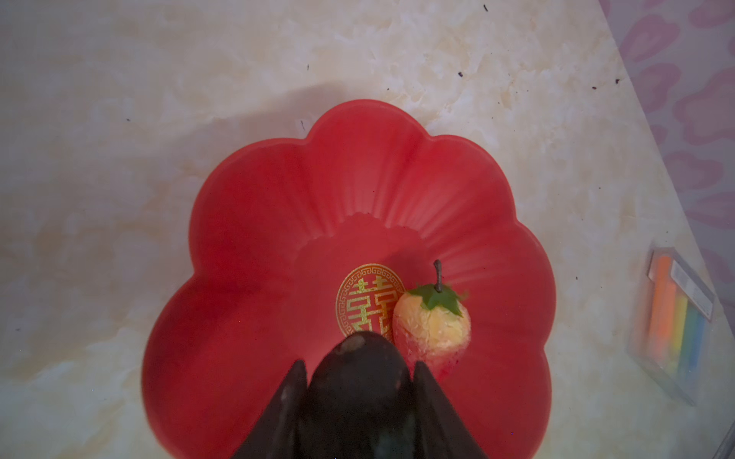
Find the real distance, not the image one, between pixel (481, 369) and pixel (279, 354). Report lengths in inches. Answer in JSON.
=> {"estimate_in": 5.9}
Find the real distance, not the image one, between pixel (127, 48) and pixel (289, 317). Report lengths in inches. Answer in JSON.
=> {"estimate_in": 8.0}
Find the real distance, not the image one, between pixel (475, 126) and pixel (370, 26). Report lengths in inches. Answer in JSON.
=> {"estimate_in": 5.3}
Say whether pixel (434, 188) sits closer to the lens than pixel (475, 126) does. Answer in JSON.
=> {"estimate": true}
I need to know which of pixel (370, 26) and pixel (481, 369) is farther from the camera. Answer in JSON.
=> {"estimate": "pixel (370, 26)"}
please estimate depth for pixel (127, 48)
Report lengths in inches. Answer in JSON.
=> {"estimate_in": 6.8}
